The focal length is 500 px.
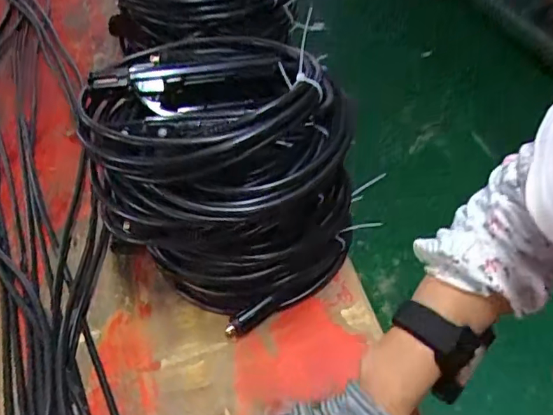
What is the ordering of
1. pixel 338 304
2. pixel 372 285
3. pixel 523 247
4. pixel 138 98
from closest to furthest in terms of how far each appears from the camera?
pixel 523 247, pixel 138 98, pixel 338 304, pixel 372 285

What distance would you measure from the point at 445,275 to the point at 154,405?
327 millimetres

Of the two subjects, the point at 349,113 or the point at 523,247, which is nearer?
the point at 523,247

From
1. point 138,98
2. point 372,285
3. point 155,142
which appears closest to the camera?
point 155,142

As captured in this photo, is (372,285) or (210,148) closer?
(210,148)

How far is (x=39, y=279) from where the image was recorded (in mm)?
639

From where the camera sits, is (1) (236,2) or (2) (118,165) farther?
(1) (236,2)

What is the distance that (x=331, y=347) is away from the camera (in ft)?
1.81

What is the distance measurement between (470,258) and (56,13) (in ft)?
3.64

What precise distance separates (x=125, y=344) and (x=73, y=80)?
0.58 m

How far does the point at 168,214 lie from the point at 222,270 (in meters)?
0.10

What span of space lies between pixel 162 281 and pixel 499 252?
39.4 centimetres

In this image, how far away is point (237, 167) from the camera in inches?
17.69

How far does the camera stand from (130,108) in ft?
1.64

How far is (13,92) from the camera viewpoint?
909 millimetres

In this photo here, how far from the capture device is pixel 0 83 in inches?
36.61

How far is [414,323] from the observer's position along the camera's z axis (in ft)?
1.24

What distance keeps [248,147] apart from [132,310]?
0.920ft

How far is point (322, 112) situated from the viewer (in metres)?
0.48

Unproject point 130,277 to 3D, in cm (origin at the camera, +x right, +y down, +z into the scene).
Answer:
(-18.5, 8.8, 62.9)

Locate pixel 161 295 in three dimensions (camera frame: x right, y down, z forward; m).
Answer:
(-0.139, 0.106, 0.607)

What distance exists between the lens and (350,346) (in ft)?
1.80

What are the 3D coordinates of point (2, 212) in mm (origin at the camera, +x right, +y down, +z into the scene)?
(-397, 8, 715)
